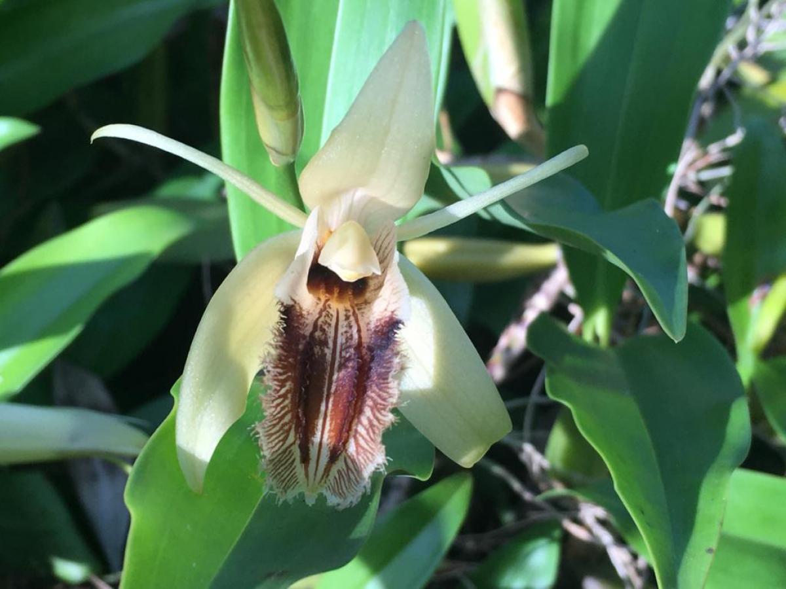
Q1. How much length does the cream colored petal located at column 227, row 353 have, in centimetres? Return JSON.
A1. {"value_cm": 3.4}

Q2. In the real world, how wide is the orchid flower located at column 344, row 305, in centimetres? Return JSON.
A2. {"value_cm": 6.5}

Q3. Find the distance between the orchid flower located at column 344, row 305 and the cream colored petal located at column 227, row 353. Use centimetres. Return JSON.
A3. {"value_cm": 1.8}

